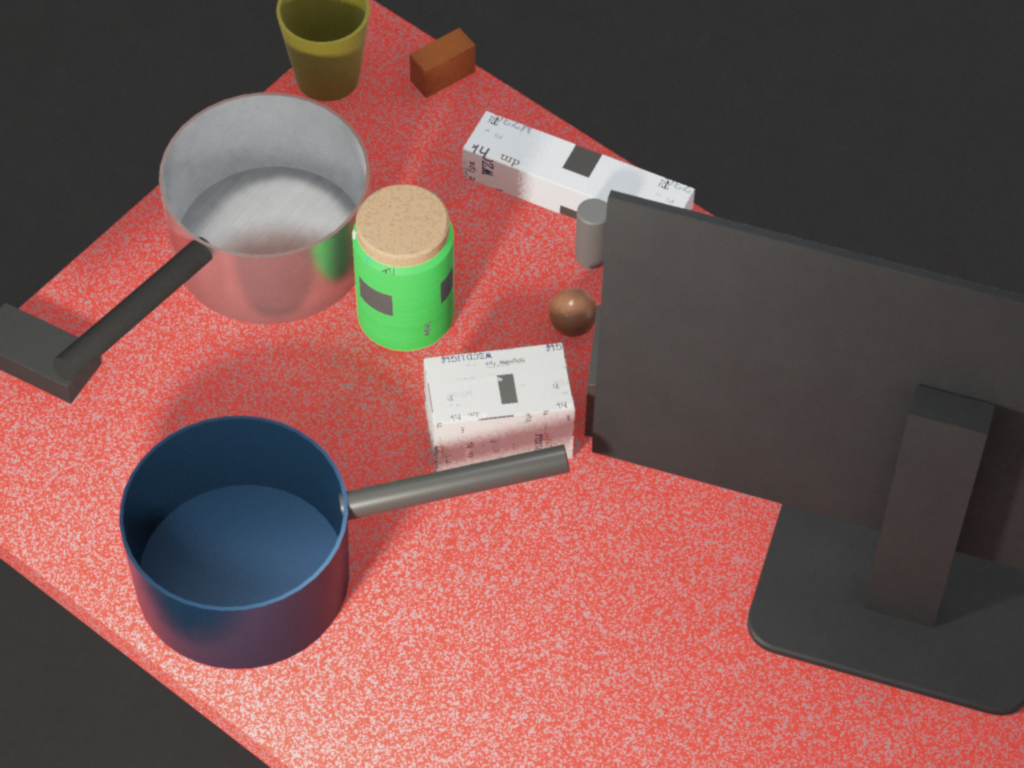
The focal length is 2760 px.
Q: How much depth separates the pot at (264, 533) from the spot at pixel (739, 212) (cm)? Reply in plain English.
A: In this image, the spot at pixel (739, 212) is behind the pot at (264, 533) by roughly 117 cm.
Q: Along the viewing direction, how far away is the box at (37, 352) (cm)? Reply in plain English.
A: The estimated depth of the box at (37, 352) from the camera is 221 cm.
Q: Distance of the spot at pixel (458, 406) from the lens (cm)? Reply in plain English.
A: The range from the camera to the spot at pixel (458, 406) is 213 cm.
